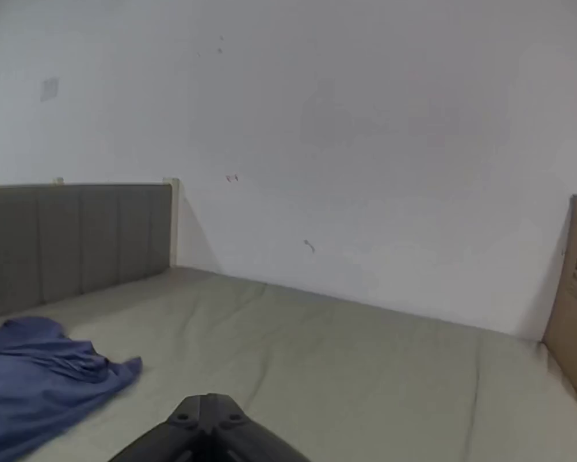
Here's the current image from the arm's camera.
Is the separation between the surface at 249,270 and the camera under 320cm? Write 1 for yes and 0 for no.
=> 1
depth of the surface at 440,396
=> 58.5cm
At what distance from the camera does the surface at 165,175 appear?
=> 138.9cm
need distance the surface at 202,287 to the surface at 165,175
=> 59.2cm
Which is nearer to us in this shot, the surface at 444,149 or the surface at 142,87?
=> The surface at 444,149
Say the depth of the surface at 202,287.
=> 110.7cm
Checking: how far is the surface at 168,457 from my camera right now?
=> 6.4cm
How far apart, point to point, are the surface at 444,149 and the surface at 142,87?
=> 132.0cm
